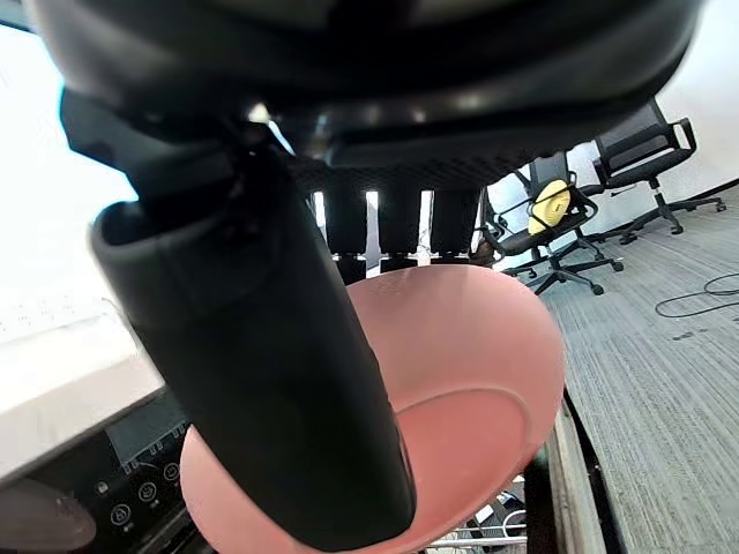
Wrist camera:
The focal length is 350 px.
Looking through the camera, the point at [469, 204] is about 10.2 cm away.
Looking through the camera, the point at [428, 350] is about 9.4 cm away.
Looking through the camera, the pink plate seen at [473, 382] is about 10.1 cm away.
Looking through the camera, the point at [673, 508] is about 75.6 cm away.
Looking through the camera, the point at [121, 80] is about 4.4 cm away.
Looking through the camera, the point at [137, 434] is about 31.5 cm away.
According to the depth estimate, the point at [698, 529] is 68.8 cm from the camera.
